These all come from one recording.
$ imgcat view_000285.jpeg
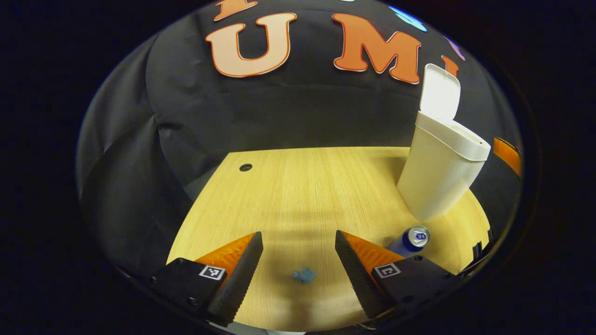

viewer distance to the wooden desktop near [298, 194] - 38 centimetres
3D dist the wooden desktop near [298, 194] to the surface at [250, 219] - 14 centimetres
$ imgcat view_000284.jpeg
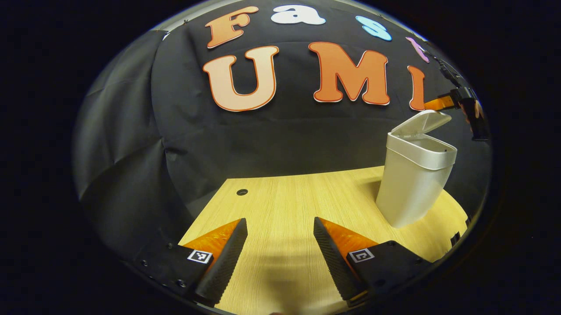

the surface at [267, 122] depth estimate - 55 centimetres
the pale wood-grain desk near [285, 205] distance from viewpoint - 49 centimetres
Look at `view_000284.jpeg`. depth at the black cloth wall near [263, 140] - 58 centimetres
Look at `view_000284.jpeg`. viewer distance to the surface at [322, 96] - 48 centimetres
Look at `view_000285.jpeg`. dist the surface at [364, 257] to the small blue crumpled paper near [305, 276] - 18 centimetres
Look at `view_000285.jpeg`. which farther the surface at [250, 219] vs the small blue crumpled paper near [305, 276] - The surface at [250, 219]
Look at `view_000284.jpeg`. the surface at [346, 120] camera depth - 52 centimetres
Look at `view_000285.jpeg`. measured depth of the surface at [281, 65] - 35 centimetres
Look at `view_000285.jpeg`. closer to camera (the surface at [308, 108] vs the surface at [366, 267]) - The surface at [366, 267]
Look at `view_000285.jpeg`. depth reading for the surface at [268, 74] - 37 centimetres
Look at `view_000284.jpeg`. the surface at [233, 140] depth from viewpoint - 59 centimetres
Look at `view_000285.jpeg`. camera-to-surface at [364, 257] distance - 8 centimetres
